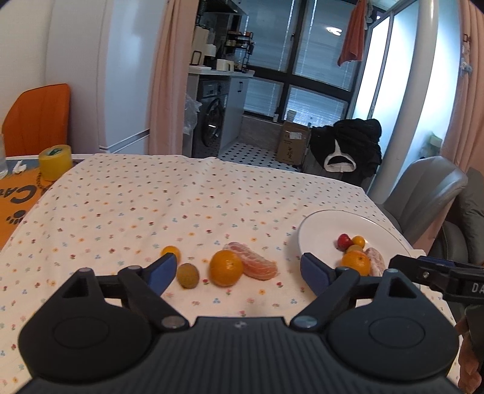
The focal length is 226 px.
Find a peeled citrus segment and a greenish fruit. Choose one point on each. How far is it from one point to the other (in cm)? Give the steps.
Peeled citrus segment: pixel (257, 264), depth ≈ 25.3 cm
Greenish fruit: pixel (188, 275), depth ≈ 22.4 cm
Gap across the image ≈ 7.5 cm
Depth gap = 25.3 − 22.4 = 2.9 cm
Straight-line distance = √(gap across the image² + depth gap²) = √(7.5² + 2.9²) = 8.0 cm
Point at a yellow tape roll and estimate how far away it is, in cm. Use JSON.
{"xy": [55, 162], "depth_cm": 32.9}
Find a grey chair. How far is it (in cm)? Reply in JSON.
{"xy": [430, 188], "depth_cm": 81.3}
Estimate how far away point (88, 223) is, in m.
0.27
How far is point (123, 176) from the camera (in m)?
0.39
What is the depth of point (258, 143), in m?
2.79
